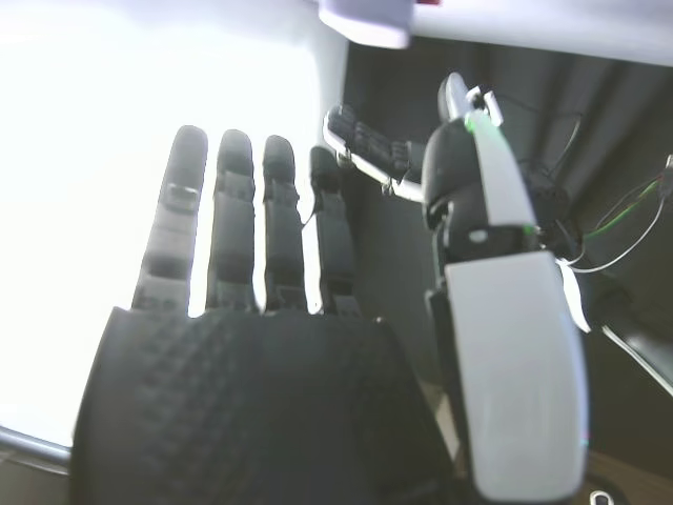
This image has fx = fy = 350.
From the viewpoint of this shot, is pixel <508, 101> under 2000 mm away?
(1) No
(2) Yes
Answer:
2
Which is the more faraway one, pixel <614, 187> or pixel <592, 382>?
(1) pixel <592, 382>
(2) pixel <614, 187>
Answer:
1
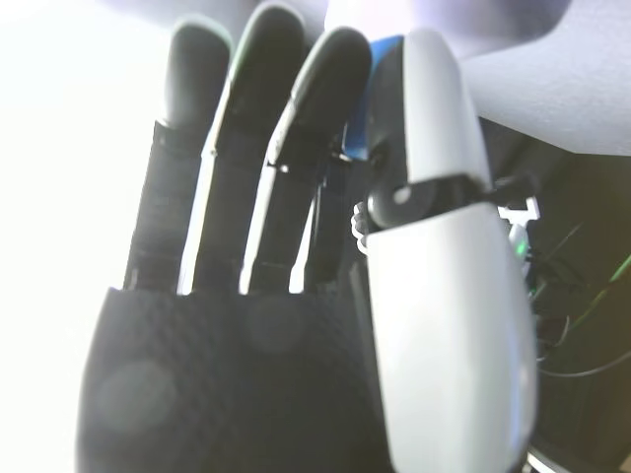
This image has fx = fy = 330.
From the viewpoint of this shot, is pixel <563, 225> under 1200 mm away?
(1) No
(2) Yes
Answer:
2
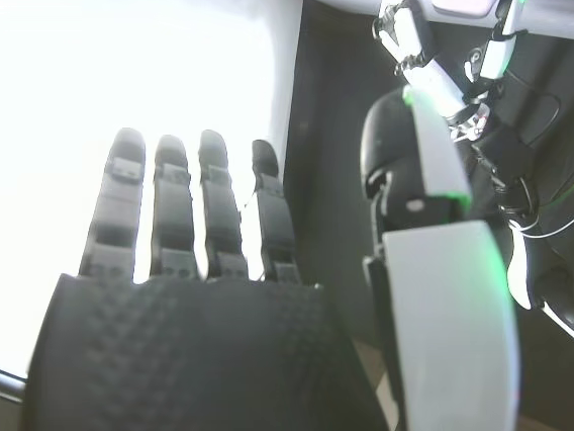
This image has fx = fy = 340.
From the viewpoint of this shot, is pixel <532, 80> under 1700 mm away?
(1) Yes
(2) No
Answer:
1
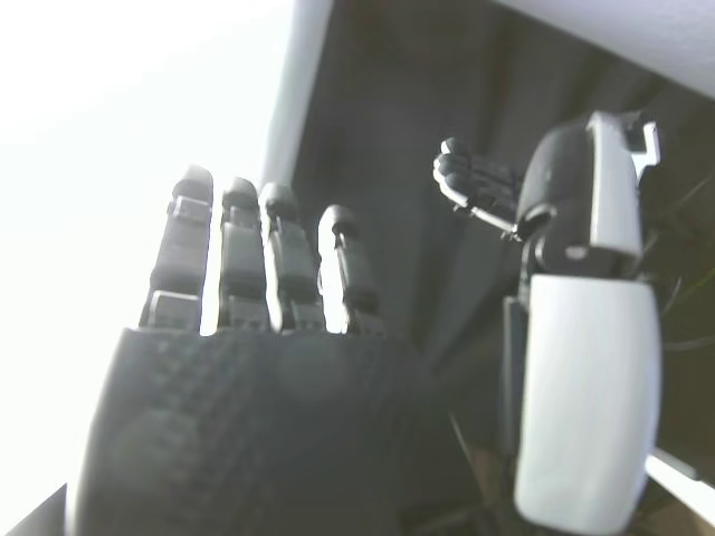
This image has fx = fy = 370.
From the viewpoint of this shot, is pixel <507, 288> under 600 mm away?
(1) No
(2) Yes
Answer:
1
